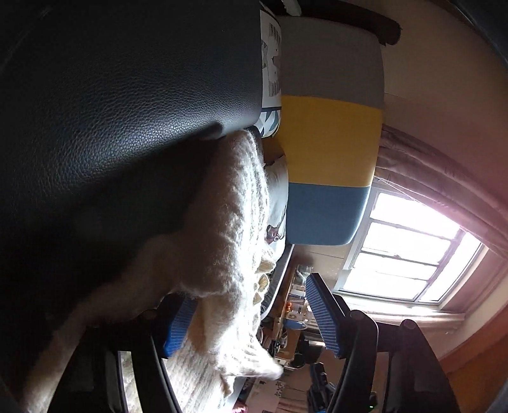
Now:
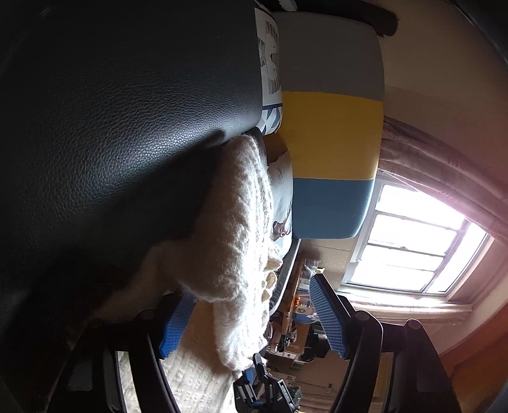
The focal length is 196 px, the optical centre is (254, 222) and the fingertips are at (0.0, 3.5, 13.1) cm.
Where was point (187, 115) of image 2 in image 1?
[185, 102]
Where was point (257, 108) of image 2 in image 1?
[256, 106]
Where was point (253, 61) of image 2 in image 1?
[255, 61]
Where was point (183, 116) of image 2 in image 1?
[181, 102]
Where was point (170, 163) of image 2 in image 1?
[164, 150]
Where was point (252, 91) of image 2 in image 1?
[253, 89]
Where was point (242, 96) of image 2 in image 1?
[242, 91]
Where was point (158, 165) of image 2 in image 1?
[152, 149]
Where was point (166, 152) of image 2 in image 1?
[161, 138]
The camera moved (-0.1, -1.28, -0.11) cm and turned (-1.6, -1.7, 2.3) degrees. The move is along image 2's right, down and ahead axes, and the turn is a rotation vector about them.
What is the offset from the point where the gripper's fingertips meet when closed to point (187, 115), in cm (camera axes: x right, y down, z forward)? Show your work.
Same point in image 1: (185, 102)
Lens distortion: too large to triangulate
Depth by eye: about 12.0 cm
Right of the camera: about -4.8 cm
Down from the camera: about -7.8 cm
Offset = (right, down, depth) - fingertips = (-4.8, -7.8, 12.0) - (0.0, 3.5, 13.1) = (-4.8, -11.3, -1.1) cm
If I closed now, would that point be between the fingertips? no
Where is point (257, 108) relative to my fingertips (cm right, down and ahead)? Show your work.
Same point in image 1: (256, 106)
Lens distortion: too large to triangulate
Depth by eye: about 22.8 cm
Right of the camera: about 0.4 cm
Down from the camera: about -15.3 cm
Offset = (right, down, depth) - fingertips = (0.4, -15.3, 22.8) - (0.0, 3.5, 13.1) = (0.4, -18.8, 9.7) cm
If I closed now, would that point be between the fingertips? no
